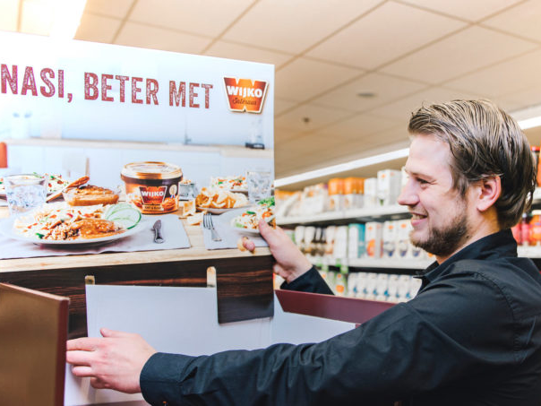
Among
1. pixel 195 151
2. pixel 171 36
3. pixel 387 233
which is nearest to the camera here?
pixel 195 151

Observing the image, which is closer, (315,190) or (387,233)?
(387,233)

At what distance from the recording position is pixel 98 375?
100cm

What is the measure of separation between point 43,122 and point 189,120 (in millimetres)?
304

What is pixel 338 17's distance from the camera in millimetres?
3996

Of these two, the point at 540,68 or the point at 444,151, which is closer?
the point at 444,151

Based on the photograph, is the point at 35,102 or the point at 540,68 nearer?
the point at 35,102

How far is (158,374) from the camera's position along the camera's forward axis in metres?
0.95

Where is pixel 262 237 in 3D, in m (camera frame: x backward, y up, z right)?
(-1.38, -0.08, -0.02)

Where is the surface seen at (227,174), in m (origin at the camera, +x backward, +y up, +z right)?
(-1.31, 0.07, -0.10)

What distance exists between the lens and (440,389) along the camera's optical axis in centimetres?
97

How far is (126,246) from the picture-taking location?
119cm

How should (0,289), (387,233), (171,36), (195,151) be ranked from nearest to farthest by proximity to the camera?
(0,289)
(195,151)
(387,233)
(171,36)

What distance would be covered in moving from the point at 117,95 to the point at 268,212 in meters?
0.43

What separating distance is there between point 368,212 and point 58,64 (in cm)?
284

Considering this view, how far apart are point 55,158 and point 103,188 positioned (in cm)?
11

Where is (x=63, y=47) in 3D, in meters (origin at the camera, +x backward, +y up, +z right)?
(-1.20, 0.32, -0.43)

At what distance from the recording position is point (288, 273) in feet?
4.95

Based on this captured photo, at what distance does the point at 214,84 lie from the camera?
134cm

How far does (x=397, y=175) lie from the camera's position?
371 centimetres

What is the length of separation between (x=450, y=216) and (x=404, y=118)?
5.79 m

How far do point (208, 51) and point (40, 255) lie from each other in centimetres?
398

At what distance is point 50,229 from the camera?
1138 millimetres
